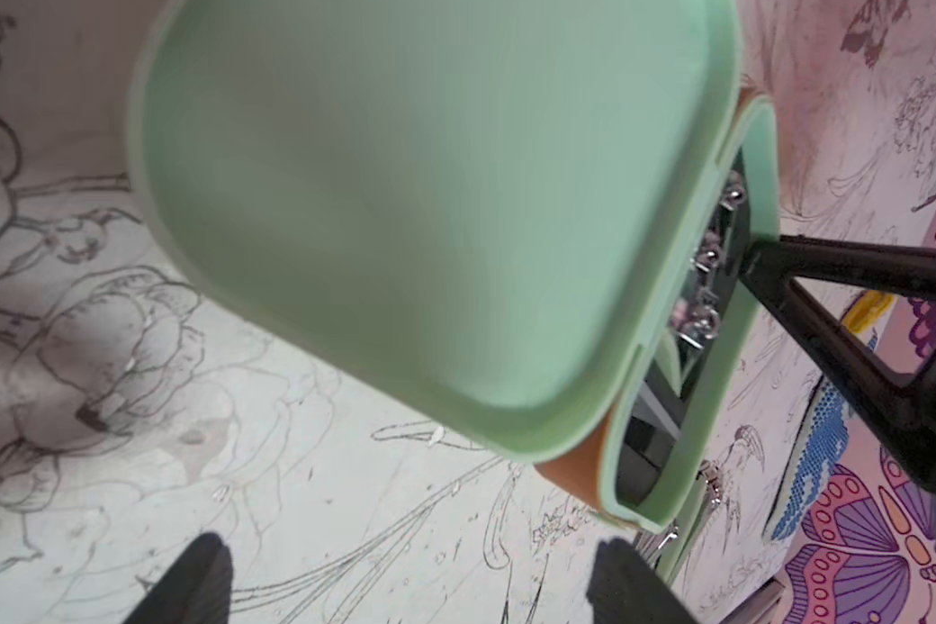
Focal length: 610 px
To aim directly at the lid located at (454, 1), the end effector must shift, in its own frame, up.
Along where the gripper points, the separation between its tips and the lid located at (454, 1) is 0.047 metres.
